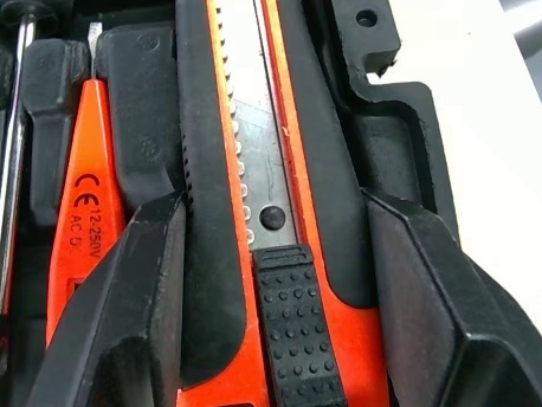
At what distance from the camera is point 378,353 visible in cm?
9.3

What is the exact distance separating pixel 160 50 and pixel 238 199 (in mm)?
43

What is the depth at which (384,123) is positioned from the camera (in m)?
0.110

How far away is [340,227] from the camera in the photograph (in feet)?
0.338

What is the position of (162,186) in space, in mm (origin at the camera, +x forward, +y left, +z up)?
(101, 24, 4)

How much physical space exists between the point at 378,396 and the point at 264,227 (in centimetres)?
4.1

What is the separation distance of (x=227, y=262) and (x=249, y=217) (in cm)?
1.4

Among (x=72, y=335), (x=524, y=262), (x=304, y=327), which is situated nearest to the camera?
(x=72, y=335)

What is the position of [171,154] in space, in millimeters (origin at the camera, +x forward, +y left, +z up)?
(103, 22, 11)

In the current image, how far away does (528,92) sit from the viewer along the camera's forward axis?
0.421 feet

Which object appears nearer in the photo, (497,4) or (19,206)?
(19,206)

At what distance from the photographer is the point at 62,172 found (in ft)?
0.345

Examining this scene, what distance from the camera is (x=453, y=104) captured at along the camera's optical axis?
0.127 m

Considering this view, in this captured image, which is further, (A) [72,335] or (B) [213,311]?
(B) [213,311]

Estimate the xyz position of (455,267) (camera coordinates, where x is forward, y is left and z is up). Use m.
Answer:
(0.072, -0.027, -0.010)

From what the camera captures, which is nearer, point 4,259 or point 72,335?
point 72,335

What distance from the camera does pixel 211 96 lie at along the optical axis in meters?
0.105

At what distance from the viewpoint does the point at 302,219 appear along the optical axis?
10.4 centimetres

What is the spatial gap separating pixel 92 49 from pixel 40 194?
4.1 cm

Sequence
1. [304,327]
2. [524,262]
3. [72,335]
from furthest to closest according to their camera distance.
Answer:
[524,262]
[304,327]
[72,335]

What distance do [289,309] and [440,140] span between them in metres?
0.050

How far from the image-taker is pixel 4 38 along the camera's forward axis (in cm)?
12.7
